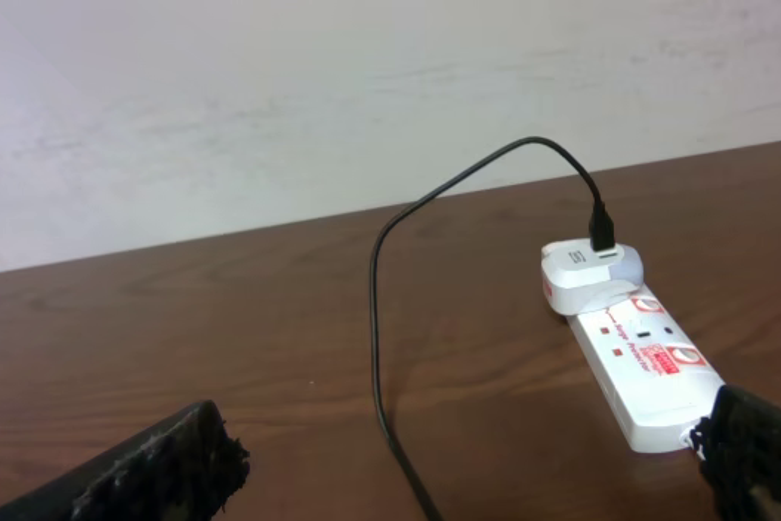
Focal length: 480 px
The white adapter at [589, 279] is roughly 2.0 inches across.
